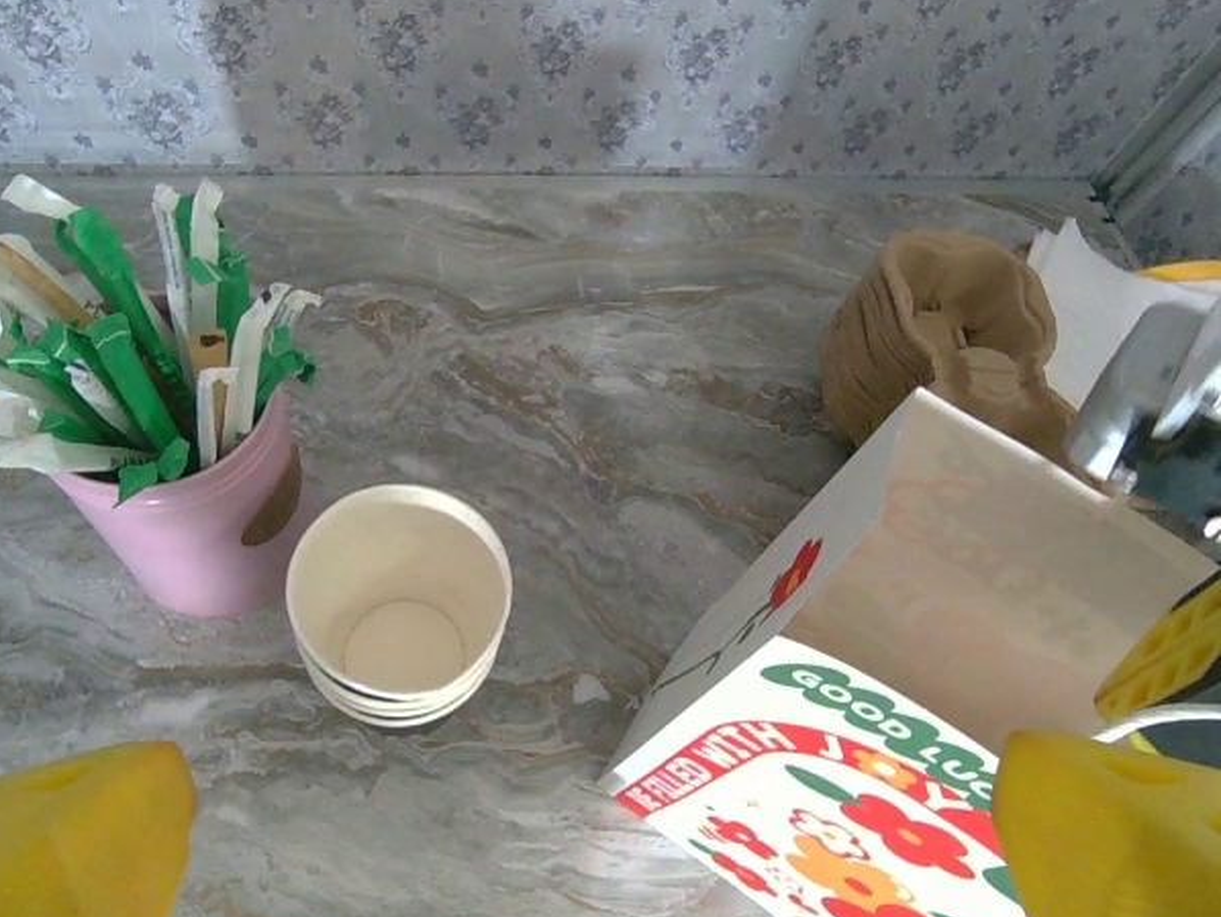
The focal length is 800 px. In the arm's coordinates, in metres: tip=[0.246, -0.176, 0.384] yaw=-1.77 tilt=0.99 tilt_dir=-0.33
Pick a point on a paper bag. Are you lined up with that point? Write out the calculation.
Paper bag: pixel (950, 601)
Where the gripper would land if lowered straight down: (449, 912)
Offset right in the picture ≈ 0.191 m
Offset up in the picture ≈ 0.109 m
Picture right, in the arm's axes = (cos(yaw), sin(yaw)) = (cos(-1.77), sin(-1.77)) = (-0.198, -0.980)
Picture up, in the arm's axes = (-sin(yaw), cos(yaw)) = (0.980, -0.198)
Move = offset right × picture right + offset up × picture up = 0.191 × (-0.198, -0.980) + 0.109 × (0.980, -0.198) = (0.069, -0.209) m
Goal = tip + move = (0.246, -0.176) + (0.069, -0.209) = (0.315, -0.385) m
Length of the move = √(0.069² + (-0.209)²) = 0.220 m
Lined up (within 0.02 m)? 0.220 ≥ 0.02, so no
